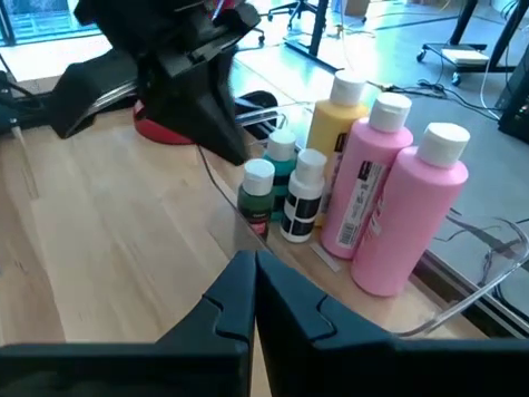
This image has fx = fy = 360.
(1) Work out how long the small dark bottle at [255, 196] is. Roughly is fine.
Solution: 6 cm, roughly.
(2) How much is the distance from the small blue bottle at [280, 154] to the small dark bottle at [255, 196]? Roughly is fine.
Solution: Looks like 6 cm.
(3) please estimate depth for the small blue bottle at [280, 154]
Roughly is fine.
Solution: Depth: 35 cm.
